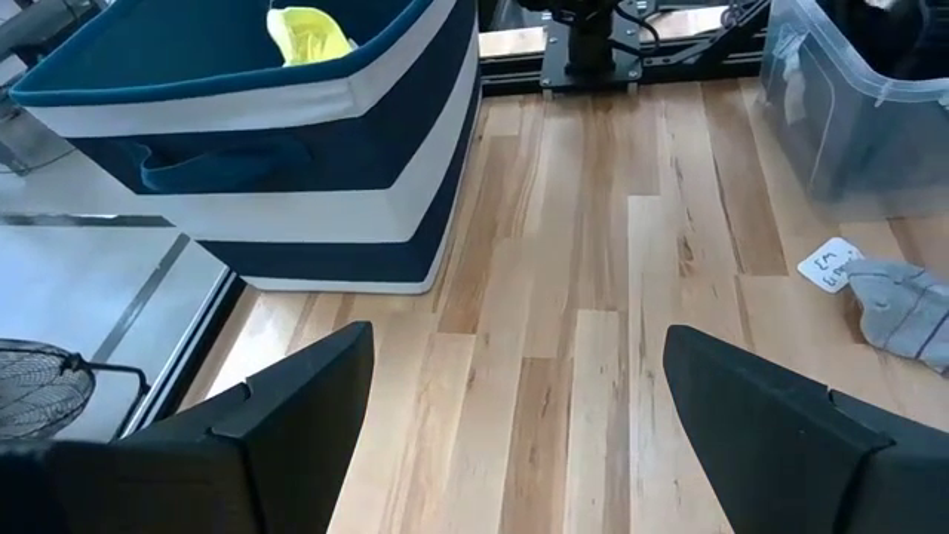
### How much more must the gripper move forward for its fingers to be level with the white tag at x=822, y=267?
30.5 cm

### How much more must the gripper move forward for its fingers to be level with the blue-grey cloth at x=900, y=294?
24.8 cm

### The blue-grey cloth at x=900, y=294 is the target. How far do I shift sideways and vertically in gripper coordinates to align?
32.0 cm right, 8.8 cm down

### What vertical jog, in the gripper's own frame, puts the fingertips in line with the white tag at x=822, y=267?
8.7 cm down

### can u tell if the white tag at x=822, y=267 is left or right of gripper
Right

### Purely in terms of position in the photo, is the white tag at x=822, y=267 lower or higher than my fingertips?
Higher

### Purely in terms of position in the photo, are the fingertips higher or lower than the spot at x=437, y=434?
Higher

